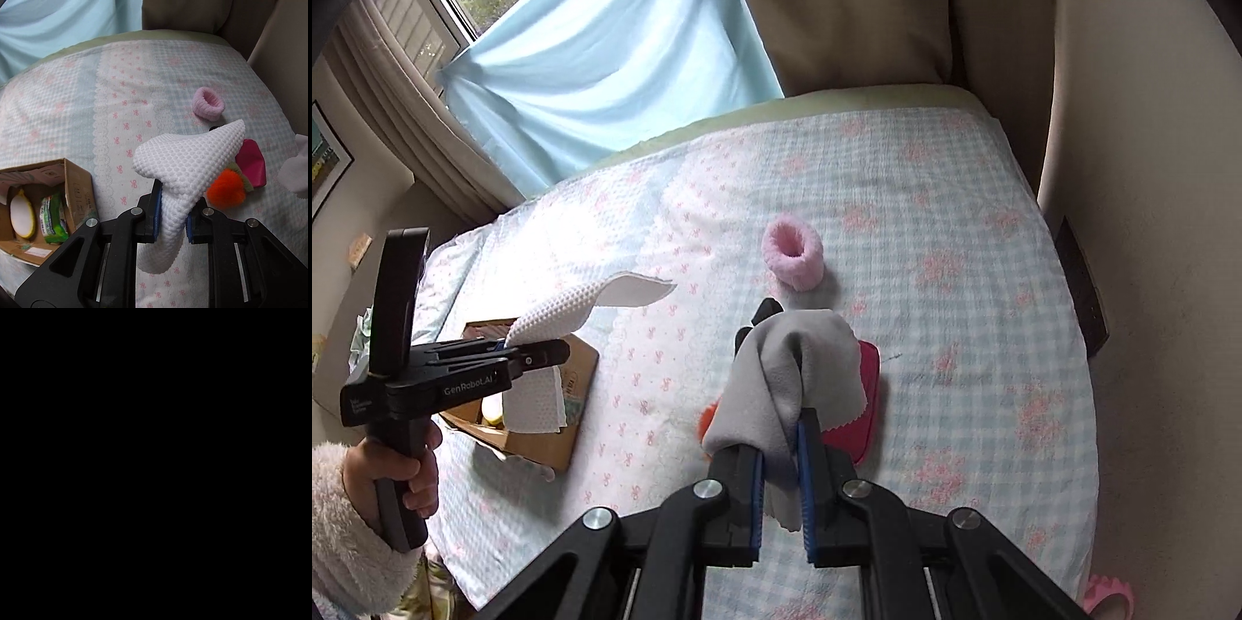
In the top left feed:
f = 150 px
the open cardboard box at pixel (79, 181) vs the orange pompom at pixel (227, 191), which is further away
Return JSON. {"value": "orange pompom"}
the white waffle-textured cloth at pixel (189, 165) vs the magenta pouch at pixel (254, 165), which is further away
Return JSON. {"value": "magenta pouch"}
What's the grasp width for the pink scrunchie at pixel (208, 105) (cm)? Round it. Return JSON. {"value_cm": 7}
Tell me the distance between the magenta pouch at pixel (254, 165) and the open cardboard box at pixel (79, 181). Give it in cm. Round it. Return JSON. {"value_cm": 31}
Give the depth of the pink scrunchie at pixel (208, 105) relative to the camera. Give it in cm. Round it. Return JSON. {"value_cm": 29}
